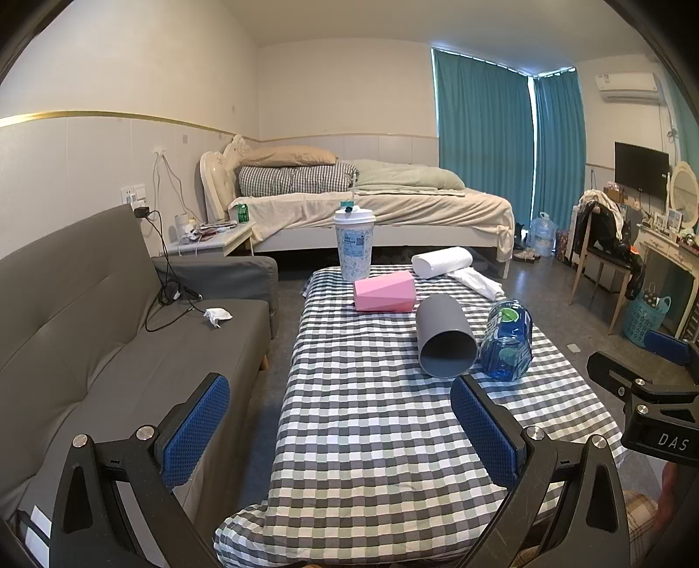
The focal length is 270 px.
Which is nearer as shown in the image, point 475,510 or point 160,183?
point 475,510

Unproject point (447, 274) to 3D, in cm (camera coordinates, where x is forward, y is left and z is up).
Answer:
(56.9, -24.3, 5.5)

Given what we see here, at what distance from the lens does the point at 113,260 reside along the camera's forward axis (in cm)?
68.2

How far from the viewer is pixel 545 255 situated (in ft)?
7.59

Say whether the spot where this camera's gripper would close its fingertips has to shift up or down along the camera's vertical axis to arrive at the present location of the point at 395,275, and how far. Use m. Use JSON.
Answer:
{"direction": "up", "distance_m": 0.073}

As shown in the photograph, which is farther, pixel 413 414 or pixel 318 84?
pixel 318 84

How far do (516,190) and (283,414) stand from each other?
4.01m

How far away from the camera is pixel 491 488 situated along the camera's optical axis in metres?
0.16

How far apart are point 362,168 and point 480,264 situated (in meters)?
1.27

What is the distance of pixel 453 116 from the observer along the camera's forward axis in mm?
2540

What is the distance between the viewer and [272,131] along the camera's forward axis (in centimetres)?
264.4

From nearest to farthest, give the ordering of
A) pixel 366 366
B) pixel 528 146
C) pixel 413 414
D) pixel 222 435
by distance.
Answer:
pixel 413 414 < pixel 366 366 < pixel 222 435 < pixel 528 146

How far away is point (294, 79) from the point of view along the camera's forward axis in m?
2.35

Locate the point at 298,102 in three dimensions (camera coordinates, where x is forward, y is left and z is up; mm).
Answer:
(2497, 481, 2286)

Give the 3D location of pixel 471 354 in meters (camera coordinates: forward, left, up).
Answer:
(0.289, -0.157, -0.066)

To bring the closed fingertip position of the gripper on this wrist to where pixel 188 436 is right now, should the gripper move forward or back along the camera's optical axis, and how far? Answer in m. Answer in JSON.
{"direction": "back", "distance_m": 0.061}

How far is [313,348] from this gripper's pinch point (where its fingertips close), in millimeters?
235

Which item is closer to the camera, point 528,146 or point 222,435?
point 222,435

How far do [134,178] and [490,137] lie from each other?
3739mm

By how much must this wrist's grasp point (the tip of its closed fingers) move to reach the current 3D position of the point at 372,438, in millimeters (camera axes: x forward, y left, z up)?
(101, -32, -98)

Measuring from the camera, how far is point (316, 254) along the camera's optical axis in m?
2.07

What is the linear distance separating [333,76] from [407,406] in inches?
135.05

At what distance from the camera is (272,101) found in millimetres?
2466

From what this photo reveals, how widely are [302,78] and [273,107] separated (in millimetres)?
496

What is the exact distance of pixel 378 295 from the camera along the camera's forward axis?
422mm

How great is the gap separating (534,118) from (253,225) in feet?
13.04

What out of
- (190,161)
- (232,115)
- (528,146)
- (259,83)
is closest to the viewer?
(190,161)
